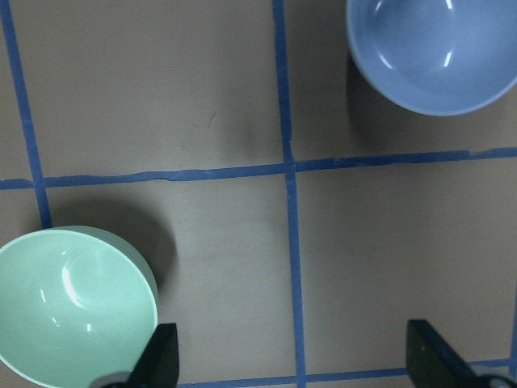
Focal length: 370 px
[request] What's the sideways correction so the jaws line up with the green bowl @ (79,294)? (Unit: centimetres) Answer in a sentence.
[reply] The side offset from the fingertips to the green bowl @ (79,294) works out to 19.3 centimetres left.
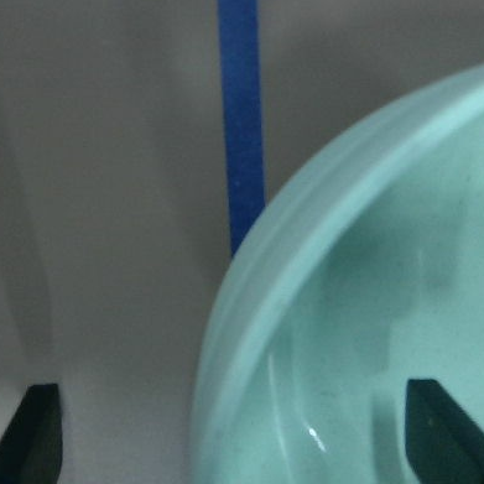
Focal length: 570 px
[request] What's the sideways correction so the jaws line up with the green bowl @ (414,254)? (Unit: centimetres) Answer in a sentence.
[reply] The side offset from the fingertips to the green bowl @ (414,254) works out to 4.7 centimetres right.
